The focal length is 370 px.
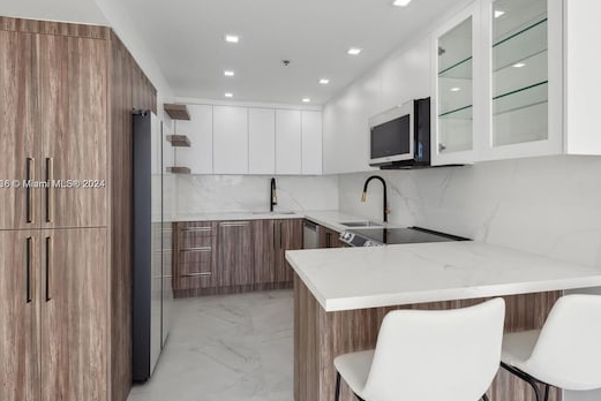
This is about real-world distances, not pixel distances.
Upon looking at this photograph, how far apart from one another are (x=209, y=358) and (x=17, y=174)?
1.70 m

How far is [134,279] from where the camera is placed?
2.37 metres

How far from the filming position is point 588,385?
1197 mm

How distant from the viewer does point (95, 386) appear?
1.98m

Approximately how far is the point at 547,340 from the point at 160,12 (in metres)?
2.55

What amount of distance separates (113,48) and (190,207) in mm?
2995

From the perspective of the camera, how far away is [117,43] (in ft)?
6.62

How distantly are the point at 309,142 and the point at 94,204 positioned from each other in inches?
127

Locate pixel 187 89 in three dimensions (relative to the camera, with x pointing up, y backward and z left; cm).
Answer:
(125, -415, 125)

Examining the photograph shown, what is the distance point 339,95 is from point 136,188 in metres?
2.59

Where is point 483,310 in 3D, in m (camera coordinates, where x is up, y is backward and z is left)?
(-0.31, -1.02, -0.52)

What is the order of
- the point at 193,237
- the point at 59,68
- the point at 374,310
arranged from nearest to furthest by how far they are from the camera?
the point at 374,310 < the point at 59,68 < the point at 193,237

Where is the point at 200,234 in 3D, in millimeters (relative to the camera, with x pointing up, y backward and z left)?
(-372, -4189, 1102)

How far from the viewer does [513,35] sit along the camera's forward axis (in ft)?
5.20

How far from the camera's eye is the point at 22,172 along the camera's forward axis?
1868 mm

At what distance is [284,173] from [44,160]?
3085 mm

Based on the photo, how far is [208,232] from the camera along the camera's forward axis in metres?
4.21

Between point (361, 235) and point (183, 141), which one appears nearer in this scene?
point (361, 235)

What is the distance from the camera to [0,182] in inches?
72.9

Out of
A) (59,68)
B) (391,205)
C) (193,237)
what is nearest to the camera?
(59,68)

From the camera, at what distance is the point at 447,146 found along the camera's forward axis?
2099 mm

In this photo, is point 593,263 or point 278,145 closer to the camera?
point 593,263
